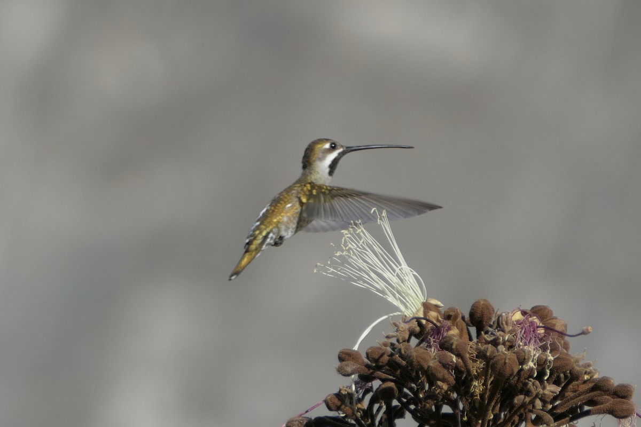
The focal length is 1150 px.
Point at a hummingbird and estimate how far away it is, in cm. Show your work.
Pixel: (321, 202)
Endpoints: (244, 242), (410, 148)
Size in the image = sqrt((410 - 244)**2 + (242 - 148)**2) = 191 px
Physical size ~ 9.8 cm
Distance = focal length * physical size / size in the image = 1150 * 9.8 / 191 = 59.0 cm
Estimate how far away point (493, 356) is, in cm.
40.3
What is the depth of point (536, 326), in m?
0.42
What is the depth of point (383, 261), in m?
0.48
